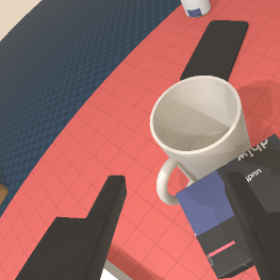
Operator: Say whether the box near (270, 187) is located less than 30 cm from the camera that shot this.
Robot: Yes.
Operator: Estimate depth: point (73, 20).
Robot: That's 247.2 cm.
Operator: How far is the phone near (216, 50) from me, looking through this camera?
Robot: The camera is 38.0 cm from the phone near (216, 50).
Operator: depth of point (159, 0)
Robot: The depth is 189.6 cm.
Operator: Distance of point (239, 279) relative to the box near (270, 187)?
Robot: Best guess: 11.3 cm.
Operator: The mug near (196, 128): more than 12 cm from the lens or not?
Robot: Yes.
